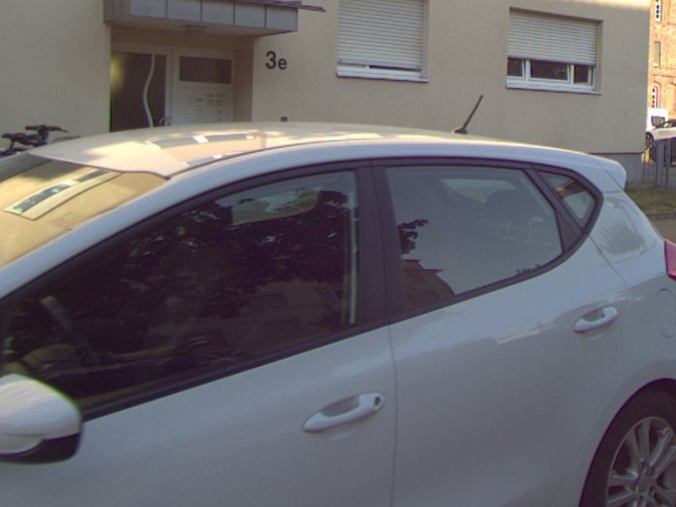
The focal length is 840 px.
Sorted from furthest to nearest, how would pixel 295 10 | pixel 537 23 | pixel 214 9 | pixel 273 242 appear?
pixel 537 23, pixel 295 10, pixel 214 9, pixel 273 242

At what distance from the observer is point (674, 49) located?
69763mm

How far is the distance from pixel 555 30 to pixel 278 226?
12.8 m

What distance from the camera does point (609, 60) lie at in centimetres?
1568

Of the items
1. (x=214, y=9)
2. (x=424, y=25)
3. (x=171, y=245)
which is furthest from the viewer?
(x=424, y=25)

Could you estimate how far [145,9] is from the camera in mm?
10015

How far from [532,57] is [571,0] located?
133 cm

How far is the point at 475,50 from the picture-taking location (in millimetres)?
14015

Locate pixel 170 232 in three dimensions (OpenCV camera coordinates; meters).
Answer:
(-0.63, -0.09, 3.35)

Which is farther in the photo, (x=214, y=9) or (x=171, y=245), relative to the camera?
(x=214, y=9)

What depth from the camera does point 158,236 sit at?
330cm

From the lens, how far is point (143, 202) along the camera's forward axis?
1.95 meters

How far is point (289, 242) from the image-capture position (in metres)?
3.79

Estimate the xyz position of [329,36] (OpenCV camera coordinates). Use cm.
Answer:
(-13, -314, 1255)

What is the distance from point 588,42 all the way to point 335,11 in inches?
227

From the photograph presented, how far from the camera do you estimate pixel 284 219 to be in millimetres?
3583

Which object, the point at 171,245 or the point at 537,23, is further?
the point at 537,23

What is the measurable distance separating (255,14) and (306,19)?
1747mm

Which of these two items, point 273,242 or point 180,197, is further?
point 273,242

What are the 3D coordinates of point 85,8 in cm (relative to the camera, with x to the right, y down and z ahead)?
(-316, -297, 1076)

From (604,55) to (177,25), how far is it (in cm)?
844

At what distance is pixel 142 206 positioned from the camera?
1.90m

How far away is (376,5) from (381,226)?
33.3ft
